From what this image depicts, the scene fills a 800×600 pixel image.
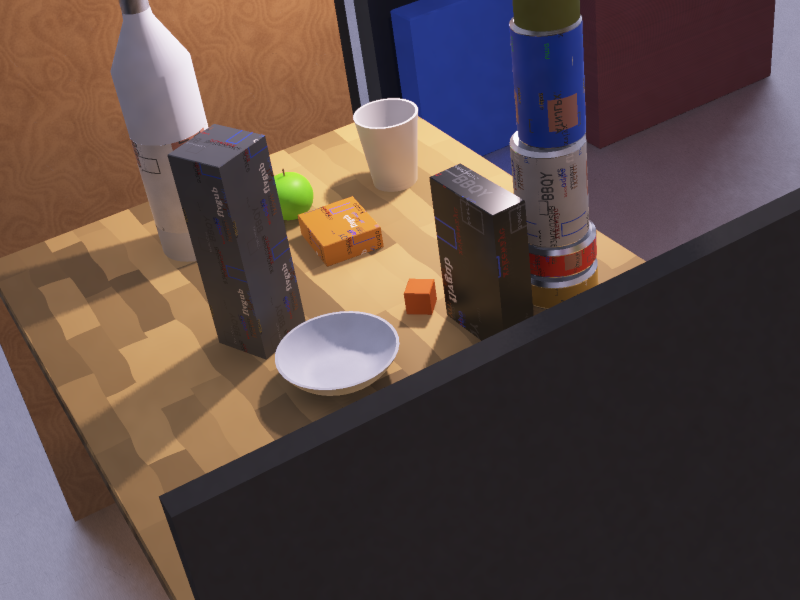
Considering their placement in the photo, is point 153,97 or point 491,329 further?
point 153,97

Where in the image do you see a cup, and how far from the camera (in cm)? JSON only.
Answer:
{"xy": [390, 142], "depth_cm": 137.6}

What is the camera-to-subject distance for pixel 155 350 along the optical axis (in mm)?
1219

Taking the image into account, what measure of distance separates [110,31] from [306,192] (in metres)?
0.408

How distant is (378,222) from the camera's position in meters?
1.372

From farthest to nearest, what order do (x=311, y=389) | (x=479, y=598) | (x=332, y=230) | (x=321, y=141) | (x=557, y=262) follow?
(x=321, y=141), (x=332, y=230), (x=557, y=262), (x=311, y=389), (x=479, y=598)

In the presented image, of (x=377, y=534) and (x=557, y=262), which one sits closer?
(x=377, y=534)

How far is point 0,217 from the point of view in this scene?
1596 mm

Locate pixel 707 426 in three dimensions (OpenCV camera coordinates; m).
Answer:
(0.227, 0.094, 0.849)

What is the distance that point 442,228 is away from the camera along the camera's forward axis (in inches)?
44.42

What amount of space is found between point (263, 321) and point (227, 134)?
0.192m

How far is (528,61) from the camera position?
104.1cm

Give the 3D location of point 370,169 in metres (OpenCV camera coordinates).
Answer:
(-0.037, -0.162, 1.423)

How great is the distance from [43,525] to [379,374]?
1.038 meters

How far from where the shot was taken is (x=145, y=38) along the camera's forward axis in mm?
1214

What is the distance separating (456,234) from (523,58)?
0.587ft

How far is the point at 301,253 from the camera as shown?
4.388 feet

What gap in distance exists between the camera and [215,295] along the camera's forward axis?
1.168 meters
